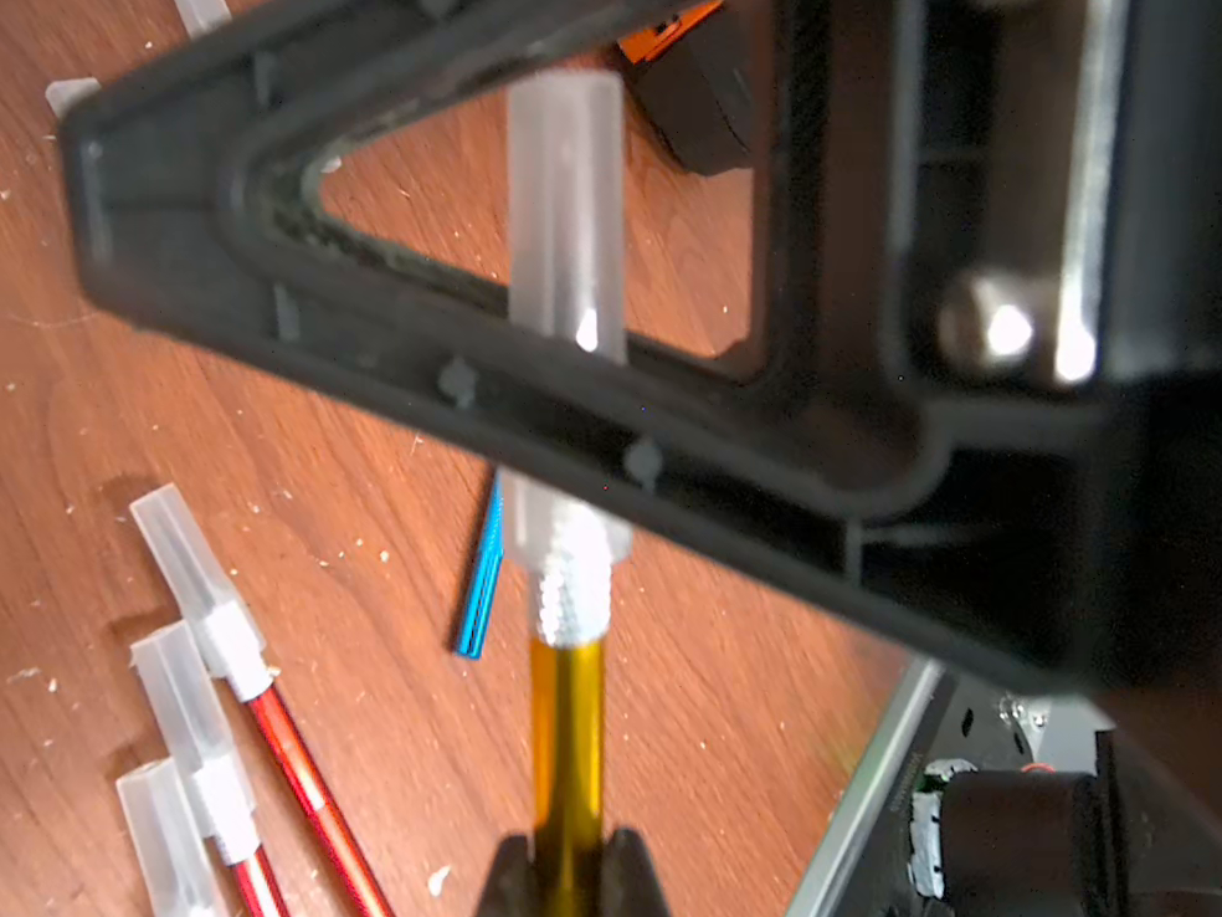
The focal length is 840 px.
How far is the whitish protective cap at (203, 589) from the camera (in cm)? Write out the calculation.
Actual span ~ 4.7 cm
Edges: (155, 491), (255, 697)
Span in pixels = sqrt((255 - 155)**2 + (697 - 491)**2) = 229 px
Depth = focal length * actual span / span in pixels = 840 * 4.7 / 229 = 17.2 cm
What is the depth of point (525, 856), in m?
0.08
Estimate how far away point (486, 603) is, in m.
0.23
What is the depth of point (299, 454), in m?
0.21
